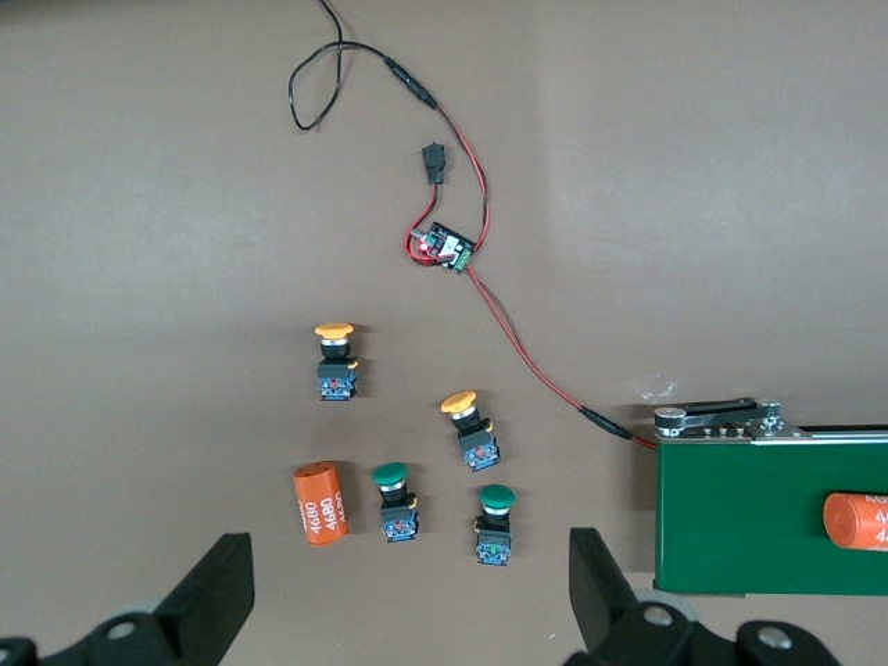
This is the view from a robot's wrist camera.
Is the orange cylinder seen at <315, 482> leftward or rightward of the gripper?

Left.

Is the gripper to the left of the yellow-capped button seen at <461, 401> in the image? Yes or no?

Yes.

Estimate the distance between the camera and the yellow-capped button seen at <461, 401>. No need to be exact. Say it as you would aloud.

Twenty-two inches.

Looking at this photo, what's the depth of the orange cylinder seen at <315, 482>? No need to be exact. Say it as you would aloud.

Twenty-two inches.

